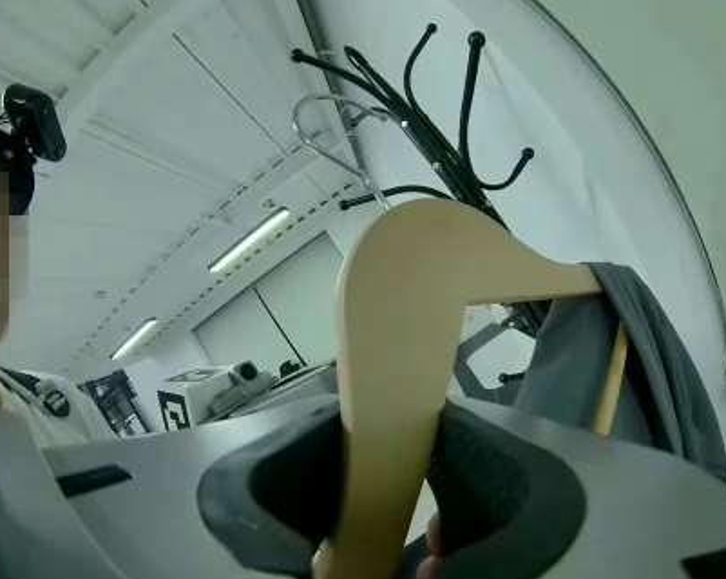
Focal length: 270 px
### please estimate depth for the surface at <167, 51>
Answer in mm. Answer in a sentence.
The range from the camera to the surface at <167, 51> is 943 mm.

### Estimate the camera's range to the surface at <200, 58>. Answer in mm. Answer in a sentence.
Seen from the camera, the surface at <200, 58> lies at a depth of 1098 mm.

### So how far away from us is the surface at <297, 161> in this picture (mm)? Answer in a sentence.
The camera is separated from the surface at <297, 161> by 2616 mm.

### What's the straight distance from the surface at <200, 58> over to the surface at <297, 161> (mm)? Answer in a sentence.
The distance separating the surface at <200, 58> and the surface at <297, 161> is roughly 1540 mm.

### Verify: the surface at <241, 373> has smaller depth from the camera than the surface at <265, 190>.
Yes.

